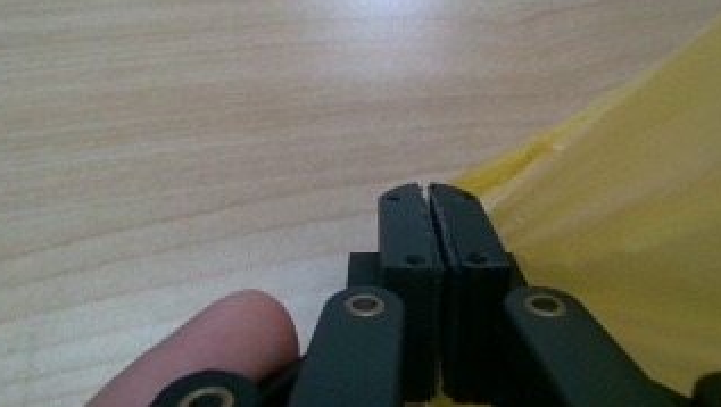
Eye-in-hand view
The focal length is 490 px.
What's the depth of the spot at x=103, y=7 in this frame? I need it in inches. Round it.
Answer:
It's roughly 6 inches from the lens.
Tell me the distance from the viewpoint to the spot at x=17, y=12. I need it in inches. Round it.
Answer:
Its depth is about 6 inches.
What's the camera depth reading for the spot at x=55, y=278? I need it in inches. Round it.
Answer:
The camera is 4 inches from the spot at x=55, y=278.
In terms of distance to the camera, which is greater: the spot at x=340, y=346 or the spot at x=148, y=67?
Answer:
The more distant is the spot at x=148, y=67.
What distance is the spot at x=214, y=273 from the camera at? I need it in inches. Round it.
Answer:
4 inches, roughly.
